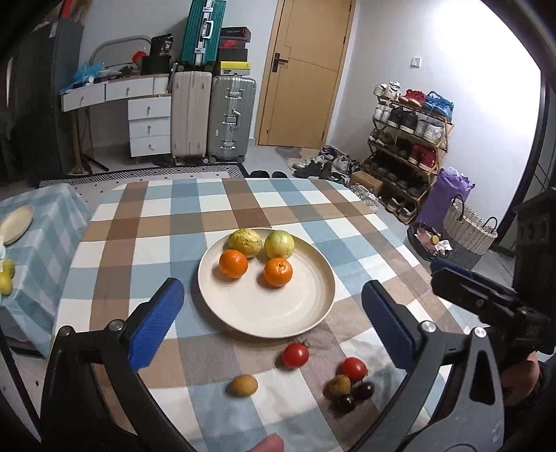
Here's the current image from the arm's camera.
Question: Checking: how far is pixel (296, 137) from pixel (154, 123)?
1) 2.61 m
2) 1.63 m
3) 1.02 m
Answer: 2) 1.63 m

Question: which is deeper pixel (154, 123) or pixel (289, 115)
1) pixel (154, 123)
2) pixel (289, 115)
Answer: 2) pixel (289, 115)

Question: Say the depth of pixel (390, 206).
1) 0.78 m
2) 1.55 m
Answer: 2) 1.55 m

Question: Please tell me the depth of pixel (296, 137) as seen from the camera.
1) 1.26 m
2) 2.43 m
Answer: 2) 2.43 m

